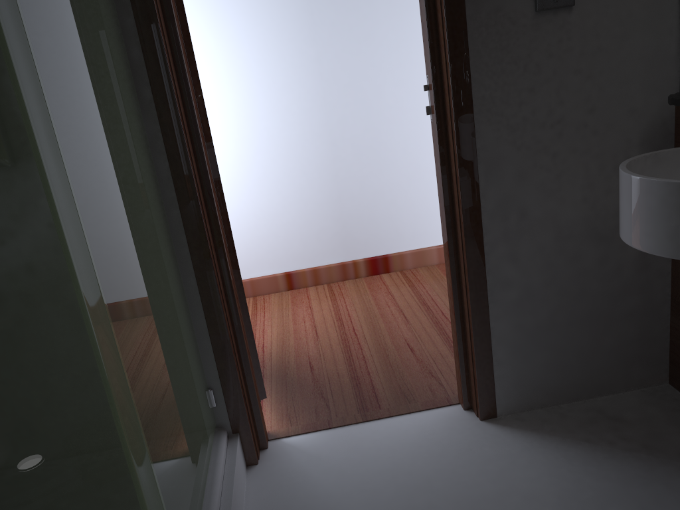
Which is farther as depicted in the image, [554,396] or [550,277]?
[554,396]

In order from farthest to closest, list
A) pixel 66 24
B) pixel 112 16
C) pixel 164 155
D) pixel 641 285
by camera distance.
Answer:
pixel 641 285
pixel 164 155
pixel 112 16
pixel 66 24

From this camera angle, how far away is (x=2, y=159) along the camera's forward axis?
868 mm

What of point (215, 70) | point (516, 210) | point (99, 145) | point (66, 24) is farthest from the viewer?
point (215, 70)

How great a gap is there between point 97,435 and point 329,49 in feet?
8.27

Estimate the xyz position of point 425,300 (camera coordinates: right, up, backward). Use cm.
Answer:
(44, -23, -299)

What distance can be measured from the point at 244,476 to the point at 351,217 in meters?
1.81

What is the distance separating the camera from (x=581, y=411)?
76.3 inches

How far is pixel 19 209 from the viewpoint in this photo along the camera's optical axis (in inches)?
35.1

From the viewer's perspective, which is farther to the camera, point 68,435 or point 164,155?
point 164,155

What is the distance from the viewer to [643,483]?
1597 mm

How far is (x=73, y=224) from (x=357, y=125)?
2.45 metres

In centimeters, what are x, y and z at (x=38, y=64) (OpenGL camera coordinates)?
(-48, 30, -93)

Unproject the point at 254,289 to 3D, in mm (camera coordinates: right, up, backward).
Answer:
(-492, -197, -3393)

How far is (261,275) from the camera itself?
340 cm

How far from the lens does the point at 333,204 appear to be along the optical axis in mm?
3325

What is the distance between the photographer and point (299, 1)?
3004mm

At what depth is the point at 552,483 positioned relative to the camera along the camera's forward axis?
5.41ft

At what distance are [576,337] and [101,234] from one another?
150 centimetres

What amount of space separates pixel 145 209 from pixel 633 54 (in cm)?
141

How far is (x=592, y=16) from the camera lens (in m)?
1.63

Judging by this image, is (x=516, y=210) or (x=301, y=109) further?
(x=301, y=109)

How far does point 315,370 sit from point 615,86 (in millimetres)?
1526
